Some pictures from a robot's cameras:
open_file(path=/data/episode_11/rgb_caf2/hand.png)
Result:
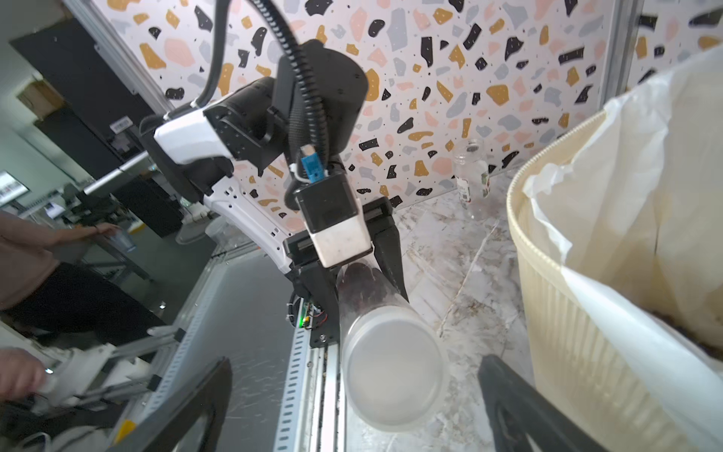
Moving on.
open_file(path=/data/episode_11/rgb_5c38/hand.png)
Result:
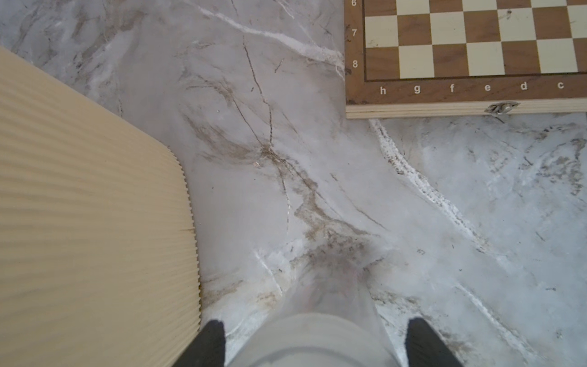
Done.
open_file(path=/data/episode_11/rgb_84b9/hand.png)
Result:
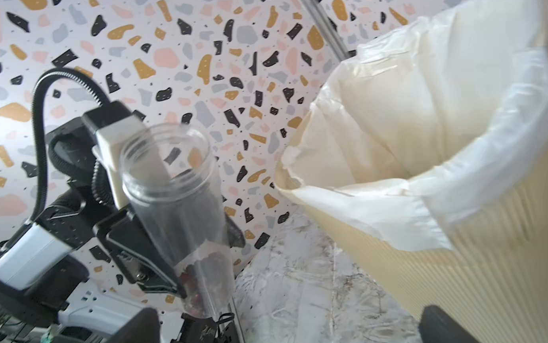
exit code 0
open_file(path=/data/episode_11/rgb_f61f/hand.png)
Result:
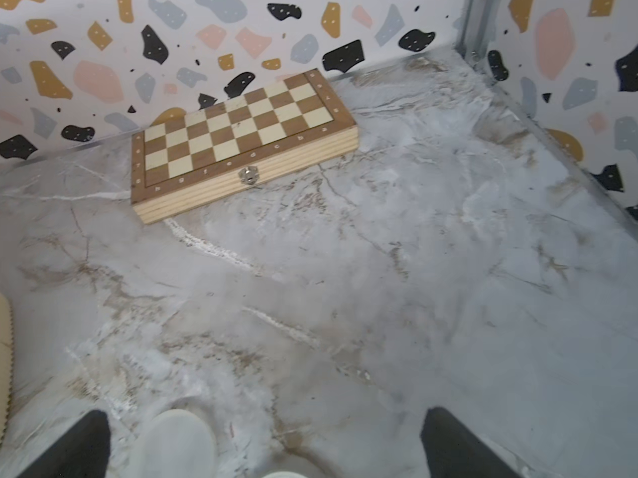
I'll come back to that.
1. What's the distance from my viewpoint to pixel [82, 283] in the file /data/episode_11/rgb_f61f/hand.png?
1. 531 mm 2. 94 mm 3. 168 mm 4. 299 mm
4
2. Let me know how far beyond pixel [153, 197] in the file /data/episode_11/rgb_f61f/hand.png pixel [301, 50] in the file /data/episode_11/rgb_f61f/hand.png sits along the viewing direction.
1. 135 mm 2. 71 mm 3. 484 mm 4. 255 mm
1
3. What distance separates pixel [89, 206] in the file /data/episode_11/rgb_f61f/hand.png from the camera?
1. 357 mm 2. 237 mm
1
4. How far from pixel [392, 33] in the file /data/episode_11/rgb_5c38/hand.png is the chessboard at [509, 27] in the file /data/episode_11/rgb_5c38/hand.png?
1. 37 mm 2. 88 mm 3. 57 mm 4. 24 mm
2
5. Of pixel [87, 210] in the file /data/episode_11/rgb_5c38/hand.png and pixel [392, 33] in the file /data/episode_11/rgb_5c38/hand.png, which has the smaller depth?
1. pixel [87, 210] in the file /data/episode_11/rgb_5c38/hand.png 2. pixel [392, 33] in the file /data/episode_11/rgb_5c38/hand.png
1
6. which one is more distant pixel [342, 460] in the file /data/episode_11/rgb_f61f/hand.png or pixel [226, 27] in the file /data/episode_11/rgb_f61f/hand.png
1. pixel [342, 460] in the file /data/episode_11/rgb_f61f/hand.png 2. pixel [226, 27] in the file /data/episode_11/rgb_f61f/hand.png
2
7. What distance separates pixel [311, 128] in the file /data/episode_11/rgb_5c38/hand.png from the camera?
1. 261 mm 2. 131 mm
1
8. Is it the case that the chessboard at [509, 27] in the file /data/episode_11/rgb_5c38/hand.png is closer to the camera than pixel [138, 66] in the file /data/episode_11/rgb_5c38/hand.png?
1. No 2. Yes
2
